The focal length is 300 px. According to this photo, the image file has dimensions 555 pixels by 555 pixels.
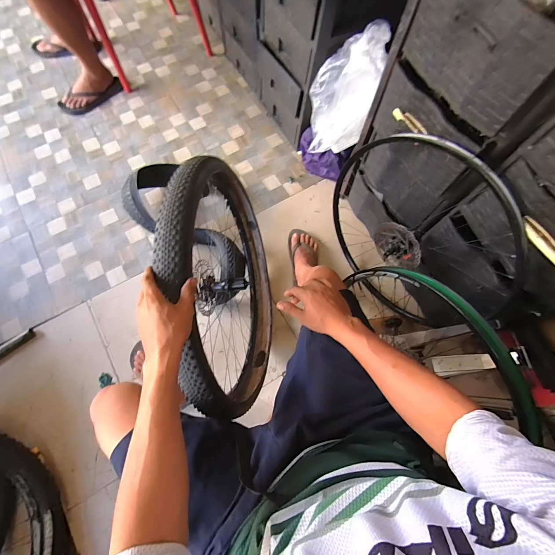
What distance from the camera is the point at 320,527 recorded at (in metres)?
0.336

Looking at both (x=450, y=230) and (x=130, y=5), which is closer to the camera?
(x=450, y=230)

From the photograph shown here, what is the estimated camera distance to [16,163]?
1306 mm

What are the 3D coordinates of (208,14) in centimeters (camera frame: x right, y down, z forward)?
(-36.9, -140.0, 157.1)

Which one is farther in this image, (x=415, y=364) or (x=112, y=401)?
(x=112, y=401)

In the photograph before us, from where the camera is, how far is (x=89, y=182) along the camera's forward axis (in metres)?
1.272

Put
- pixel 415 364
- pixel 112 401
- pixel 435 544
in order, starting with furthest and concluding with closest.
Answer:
1. pixel 112 401
2. pixel 415 364
3. pixel 435 544

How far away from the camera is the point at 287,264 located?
1.166 meters

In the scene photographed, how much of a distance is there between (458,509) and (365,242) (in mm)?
983

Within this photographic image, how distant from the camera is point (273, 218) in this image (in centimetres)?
123.6

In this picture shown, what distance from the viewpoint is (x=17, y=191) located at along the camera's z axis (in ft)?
4.094

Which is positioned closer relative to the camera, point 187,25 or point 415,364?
point 415,364

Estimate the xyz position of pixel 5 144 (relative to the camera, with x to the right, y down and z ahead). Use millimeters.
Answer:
(-1230, -599, 1332)

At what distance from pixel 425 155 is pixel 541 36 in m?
0.281

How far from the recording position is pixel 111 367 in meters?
1.034

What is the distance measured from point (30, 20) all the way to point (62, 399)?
2.030m

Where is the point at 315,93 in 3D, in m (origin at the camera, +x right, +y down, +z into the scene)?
(0.126, -0.602, 0.965)

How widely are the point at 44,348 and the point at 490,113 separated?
1.423 metres

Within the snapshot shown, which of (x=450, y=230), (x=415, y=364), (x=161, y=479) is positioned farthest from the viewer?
(x=450, y=230)

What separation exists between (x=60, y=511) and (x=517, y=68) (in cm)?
151.7

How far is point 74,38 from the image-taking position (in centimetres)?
118.4

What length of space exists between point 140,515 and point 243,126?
144.0cm

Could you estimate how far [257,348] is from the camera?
1024 millimetres
